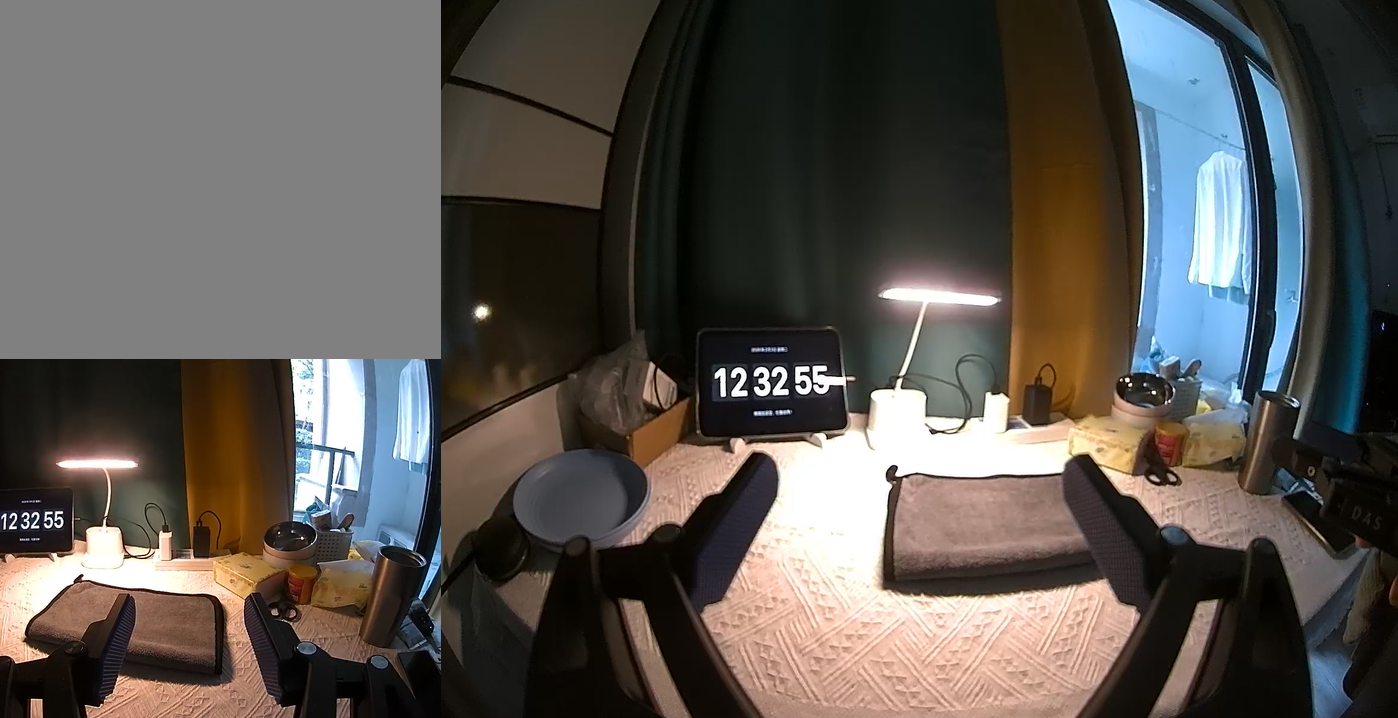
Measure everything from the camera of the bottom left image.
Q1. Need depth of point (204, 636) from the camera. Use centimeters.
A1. roughly 36.7 centimeters

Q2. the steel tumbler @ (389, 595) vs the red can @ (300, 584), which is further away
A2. the red can

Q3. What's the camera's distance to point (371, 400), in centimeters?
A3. roughly 182.5 centimeters

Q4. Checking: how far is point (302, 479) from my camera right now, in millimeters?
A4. roughly 2595 millimeters

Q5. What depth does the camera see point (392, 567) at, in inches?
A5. roughly 12.4 inches

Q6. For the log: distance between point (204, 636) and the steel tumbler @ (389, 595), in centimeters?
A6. roughly 29.1 centimeters

